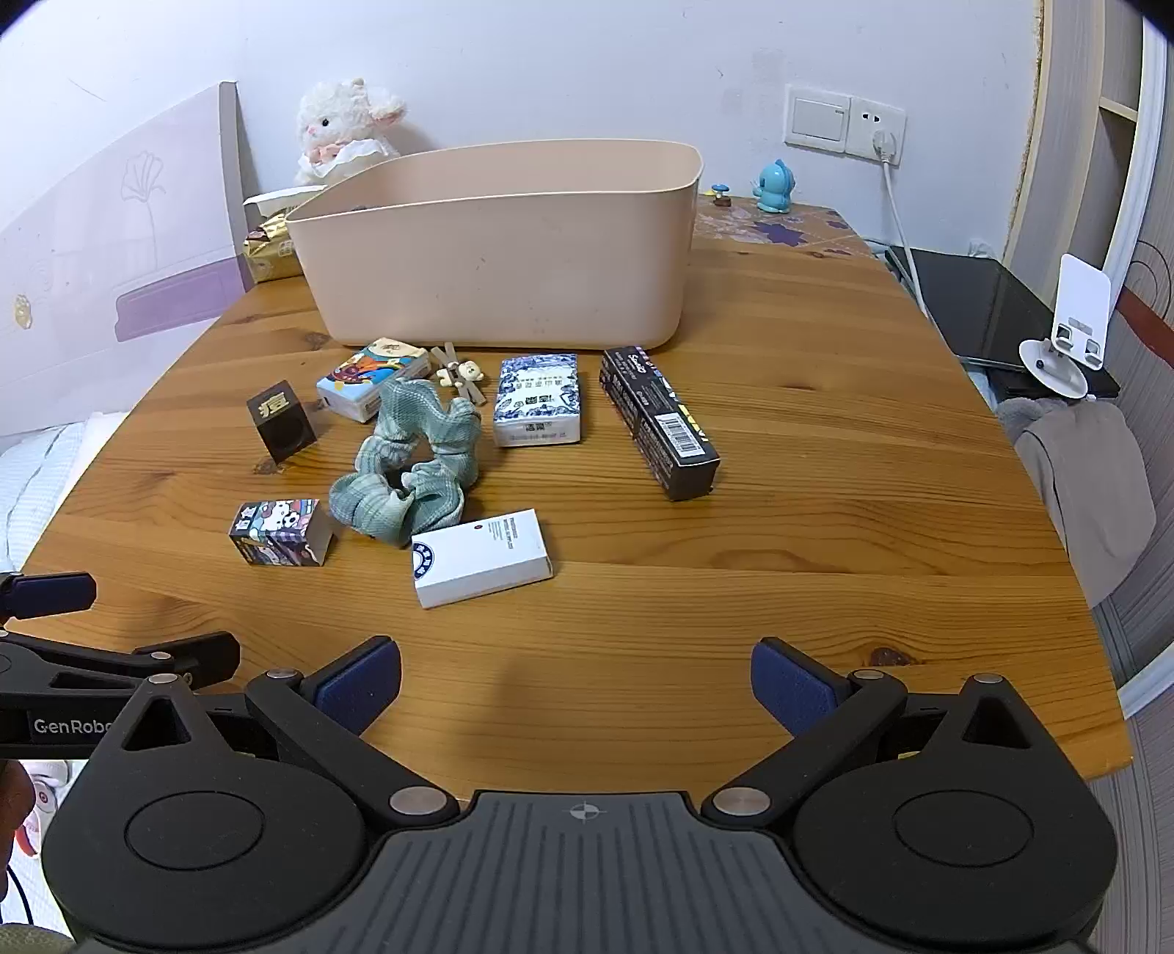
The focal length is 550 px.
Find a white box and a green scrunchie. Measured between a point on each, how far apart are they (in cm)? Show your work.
White box: pixel (478, 558), depth: about 23.4 cm
Green scrunchie: pixel (430, 501), depth: about 25.3 cm
Offset in the image plane: about 3.7 cm
Depth offset = 25.3 - 23.4 = 1.9 cm
Total distance = sqrt(offset in the image plane^2 + depth offset^2) = sqrt(3.7^2 + 1.9^2) = 4.2 cm
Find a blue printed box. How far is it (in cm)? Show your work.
Location: (536, 409)
Edge pixels: (495, 402), (579, 398)
Size in pixels = sqrt((579 - 495)^2 + (402 - 398)^2) = 84 px
Real size: about 4.6 cm
Distance = focal length * real size / size in pixels = 550 * 4.6 / 84 = 30.1 cm
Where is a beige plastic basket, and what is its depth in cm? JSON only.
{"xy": [552, 243], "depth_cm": 29.1}
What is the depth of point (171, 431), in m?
0.351
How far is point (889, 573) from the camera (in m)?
0.234
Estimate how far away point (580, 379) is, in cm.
34.5
